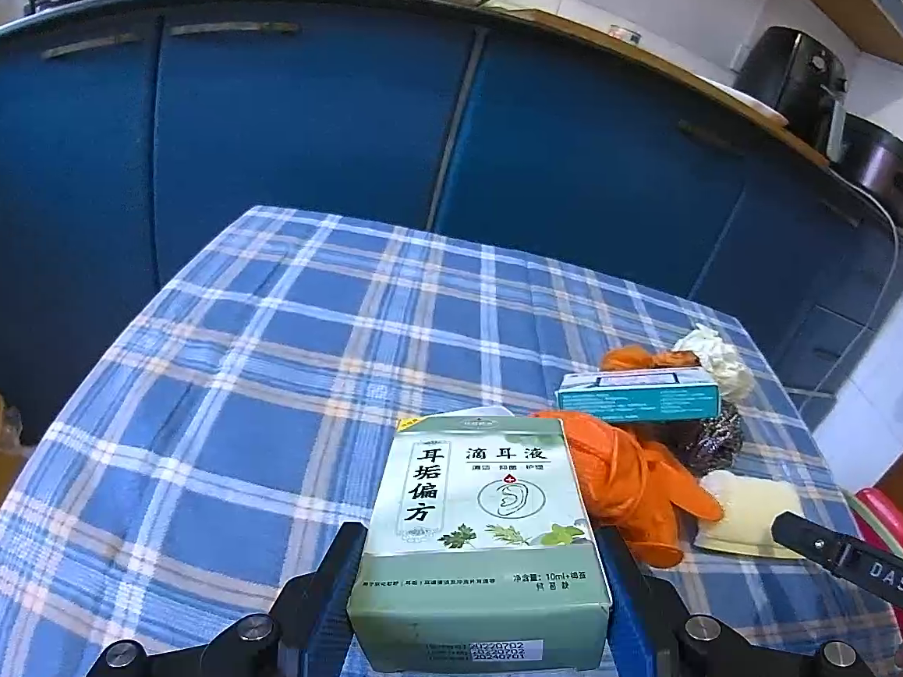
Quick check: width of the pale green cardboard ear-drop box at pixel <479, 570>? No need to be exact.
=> 5 centimeters
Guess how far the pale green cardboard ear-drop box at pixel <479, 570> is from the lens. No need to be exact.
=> 10 centimeters
